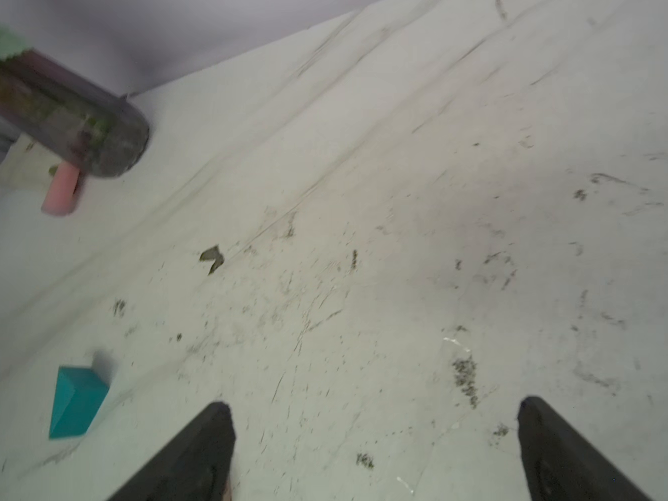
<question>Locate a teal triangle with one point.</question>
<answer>column 76, row 403</answer>
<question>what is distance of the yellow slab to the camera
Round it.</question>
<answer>I don't see any yellow slab in this image.</answer>
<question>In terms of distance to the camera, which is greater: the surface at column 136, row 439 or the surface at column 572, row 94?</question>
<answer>the surface at column 136, row 439</answer>
